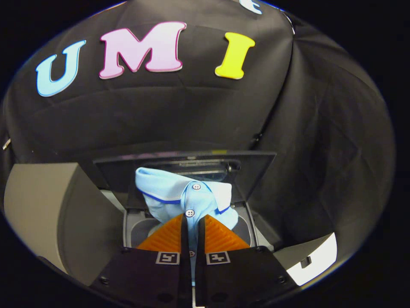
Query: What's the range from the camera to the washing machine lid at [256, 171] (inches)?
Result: 12.4 inches
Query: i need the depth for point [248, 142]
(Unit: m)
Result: 0.912 metres
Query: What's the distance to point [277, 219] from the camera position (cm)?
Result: 80.4 centimetres
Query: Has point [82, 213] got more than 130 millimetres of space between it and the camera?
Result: yes
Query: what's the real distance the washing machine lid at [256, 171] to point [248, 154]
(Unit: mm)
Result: 74 millimetres
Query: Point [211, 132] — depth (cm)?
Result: 77.5 centimetres
